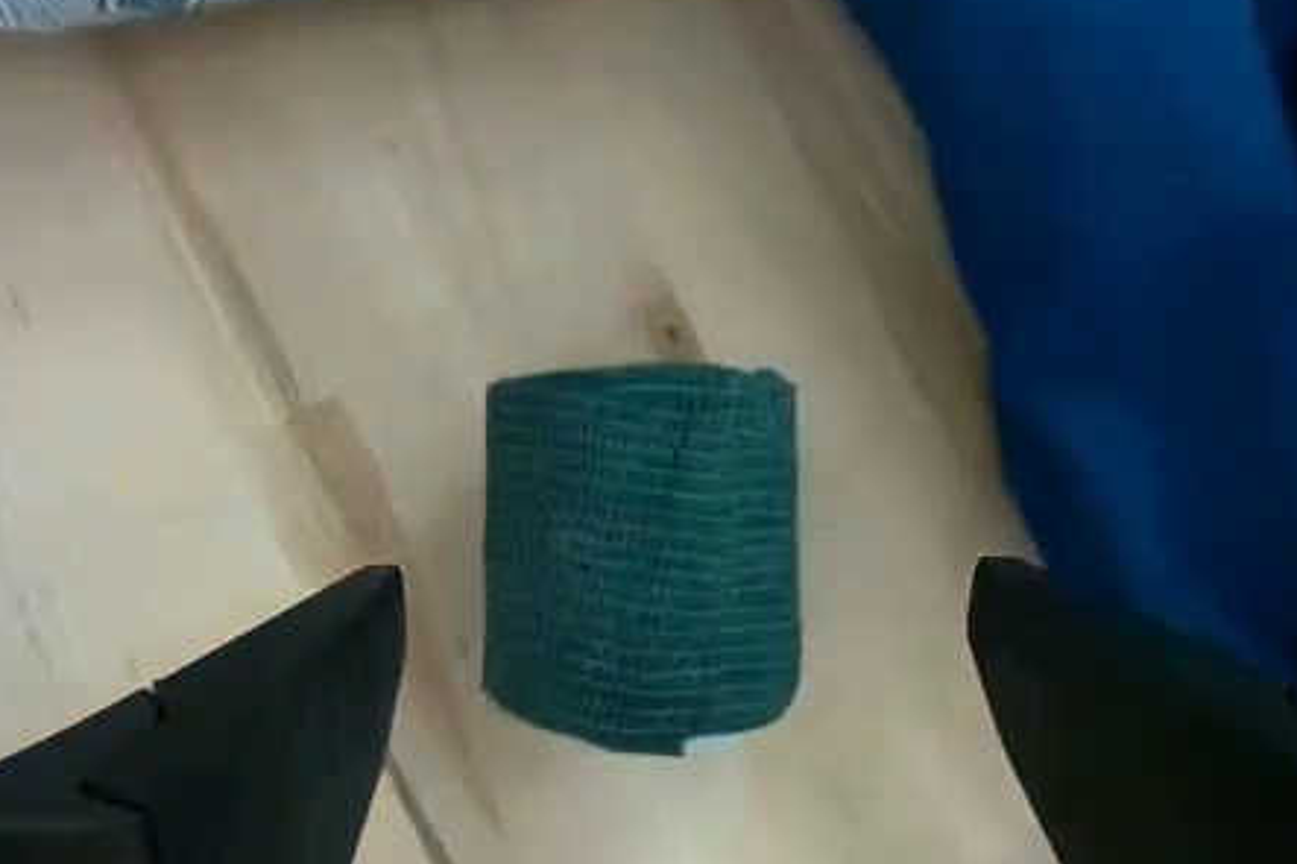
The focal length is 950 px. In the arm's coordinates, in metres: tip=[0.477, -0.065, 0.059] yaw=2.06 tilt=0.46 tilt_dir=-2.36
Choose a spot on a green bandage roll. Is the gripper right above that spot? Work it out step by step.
Green bandage roll: at (642, 604)
Where the gripper would land: (721, 604)
Error right in the image ≈ -0.010 m
Error up in the image ≈ 0.000 m
Image right, in the arm's axes = (cos(yaw), sin(yaw)) = (cos(2.06), sin(2.06)) = (-0.470, 0.883)
Image up, in the arm's axes = (-sin(yaw), cos(yaw)) = (-0.883, -0.470)
Move = error right · image right + error up · image up = -0.010 · (-0.470, 0.883) + 0.000 · (-0.883, -0.470) = (0.005, -0.009) m
New position = tip + move = (0.477, -0.065) + (0.005, -0.009) = (0.482, -0.074) m
Distance to move = √(0.005² + (-0.009)²) = 0.010 m
Lined up (within 0.02 m)? 0.010 < 0.02, so yes
